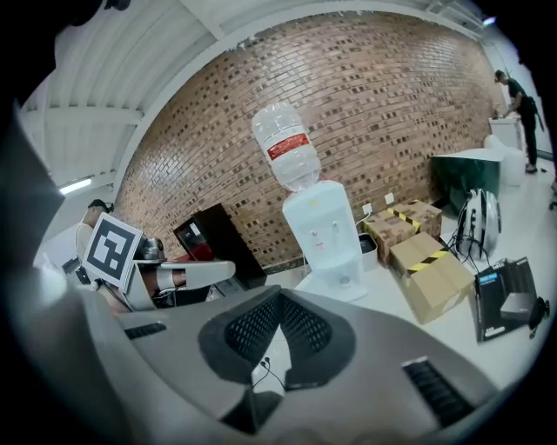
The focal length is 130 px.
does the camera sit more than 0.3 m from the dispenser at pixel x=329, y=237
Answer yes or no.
Yes
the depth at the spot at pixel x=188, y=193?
1.270 m
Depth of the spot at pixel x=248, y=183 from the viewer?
1.139 m
